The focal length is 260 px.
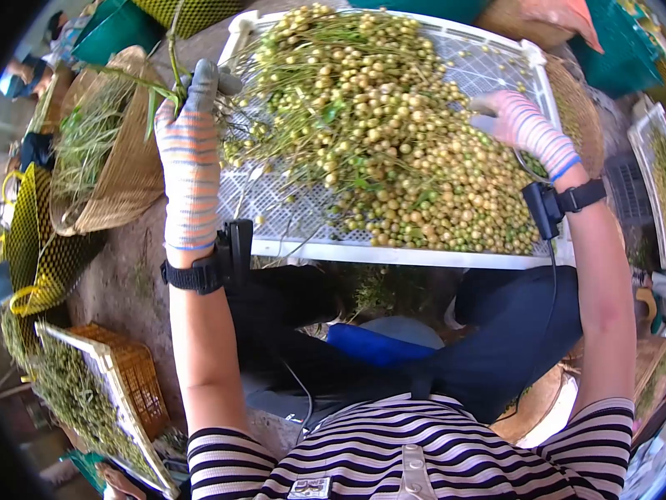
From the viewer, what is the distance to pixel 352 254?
0.413 m

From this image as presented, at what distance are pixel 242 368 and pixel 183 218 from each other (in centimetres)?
23.3

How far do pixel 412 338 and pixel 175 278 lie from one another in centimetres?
50.3

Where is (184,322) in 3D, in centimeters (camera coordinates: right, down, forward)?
(-14.2, 6.8, 20.7)

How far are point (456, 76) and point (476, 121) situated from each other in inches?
10.72

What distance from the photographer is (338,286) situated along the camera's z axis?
67.1 cm

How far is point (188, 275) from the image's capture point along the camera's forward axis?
0.196 m

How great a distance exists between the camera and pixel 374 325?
57.4 cm

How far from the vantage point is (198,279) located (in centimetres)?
20.2

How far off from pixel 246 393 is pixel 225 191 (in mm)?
369

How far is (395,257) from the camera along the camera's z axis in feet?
1.305

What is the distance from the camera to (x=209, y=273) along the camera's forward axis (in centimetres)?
20.8

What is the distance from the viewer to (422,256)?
0.393 meters

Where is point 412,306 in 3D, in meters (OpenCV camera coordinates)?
(0.234, 0.170, 0.720)

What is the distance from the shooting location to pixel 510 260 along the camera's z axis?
390mm

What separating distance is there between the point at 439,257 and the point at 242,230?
30.2cm

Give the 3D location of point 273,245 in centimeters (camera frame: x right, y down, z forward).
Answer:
(-10.0, -0.7, 42.3)
